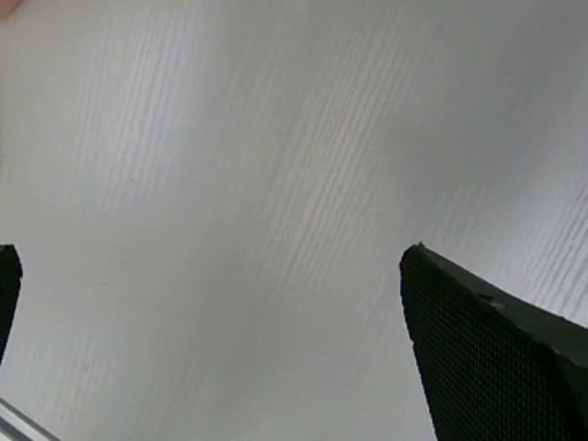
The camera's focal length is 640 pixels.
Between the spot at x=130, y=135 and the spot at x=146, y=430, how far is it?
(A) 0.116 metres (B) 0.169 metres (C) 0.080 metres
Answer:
(B) 0.169 metres
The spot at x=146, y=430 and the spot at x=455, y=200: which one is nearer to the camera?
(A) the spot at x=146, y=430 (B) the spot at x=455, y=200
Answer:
(B) the spot at x=455, y=200
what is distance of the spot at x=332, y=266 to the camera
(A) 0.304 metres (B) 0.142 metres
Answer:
(A) 0.304 metres
